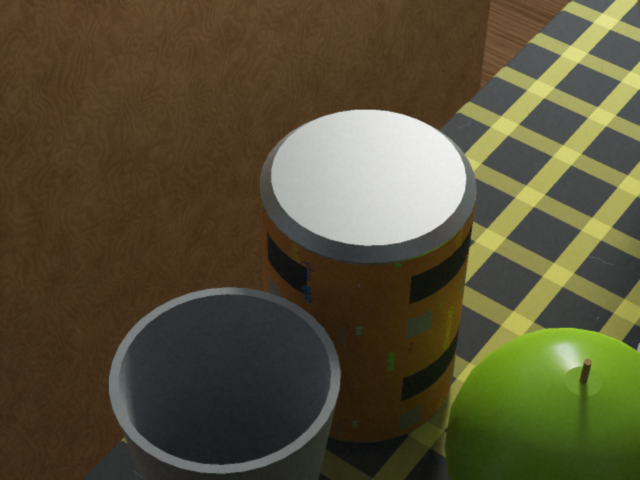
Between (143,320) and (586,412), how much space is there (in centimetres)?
14.6

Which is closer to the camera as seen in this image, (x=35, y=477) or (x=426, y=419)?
(x=426, y=419)

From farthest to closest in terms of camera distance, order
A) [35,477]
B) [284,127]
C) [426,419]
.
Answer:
[284,127] → [35,477] → [426,419]

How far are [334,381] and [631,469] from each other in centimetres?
9.8

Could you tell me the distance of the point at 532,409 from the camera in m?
0.41

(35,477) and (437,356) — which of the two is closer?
(437,356)

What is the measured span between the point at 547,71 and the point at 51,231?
0.28m

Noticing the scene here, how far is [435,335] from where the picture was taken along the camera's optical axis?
1.494 feet

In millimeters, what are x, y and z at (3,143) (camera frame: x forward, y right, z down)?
(631, -155, -47)

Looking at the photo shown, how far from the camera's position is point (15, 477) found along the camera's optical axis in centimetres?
77.9

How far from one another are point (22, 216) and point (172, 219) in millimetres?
140

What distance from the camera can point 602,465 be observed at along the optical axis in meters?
0.40

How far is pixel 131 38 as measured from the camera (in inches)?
26.65

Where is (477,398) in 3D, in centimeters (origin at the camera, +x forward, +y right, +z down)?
(42.7, 5.2, 5.3)

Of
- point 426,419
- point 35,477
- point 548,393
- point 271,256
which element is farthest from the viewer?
point 35,477

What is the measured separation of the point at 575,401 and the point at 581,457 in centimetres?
1.8

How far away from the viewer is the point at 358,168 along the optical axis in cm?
43.7

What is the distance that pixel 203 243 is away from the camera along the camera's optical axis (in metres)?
0.84

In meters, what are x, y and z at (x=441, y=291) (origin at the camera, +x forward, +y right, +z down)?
(0.439, 0.041, 0.018)

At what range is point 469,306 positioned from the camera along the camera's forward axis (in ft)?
1.77

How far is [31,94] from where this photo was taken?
631 mm

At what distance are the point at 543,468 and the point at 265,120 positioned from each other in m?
0.47

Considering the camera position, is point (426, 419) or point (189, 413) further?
point (426, 419)
